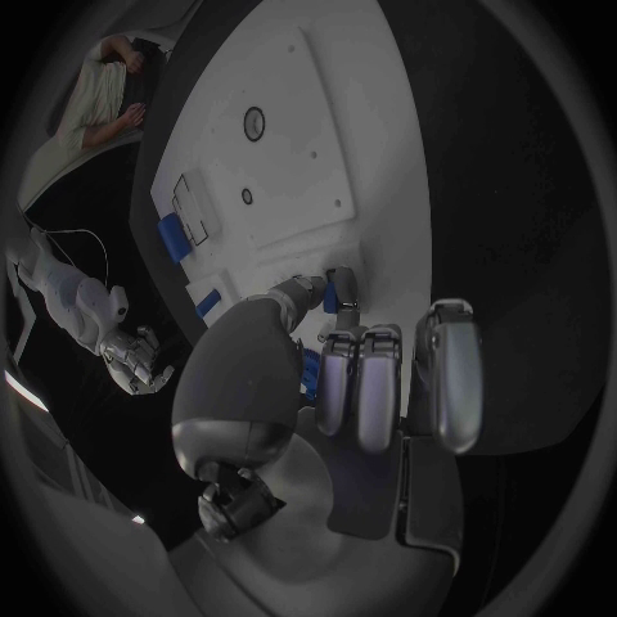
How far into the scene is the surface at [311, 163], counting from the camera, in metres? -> 0.101
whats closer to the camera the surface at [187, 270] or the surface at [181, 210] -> surface at [181, 210]
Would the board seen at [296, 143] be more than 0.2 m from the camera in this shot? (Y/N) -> N
